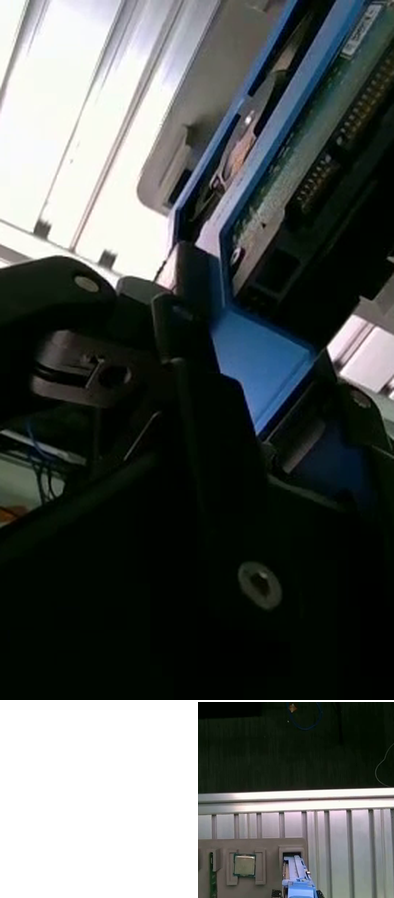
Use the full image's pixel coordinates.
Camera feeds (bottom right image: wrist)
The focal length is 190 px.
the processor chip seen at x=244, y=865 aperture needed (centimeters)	4
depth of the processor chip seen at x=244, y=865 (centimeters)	31
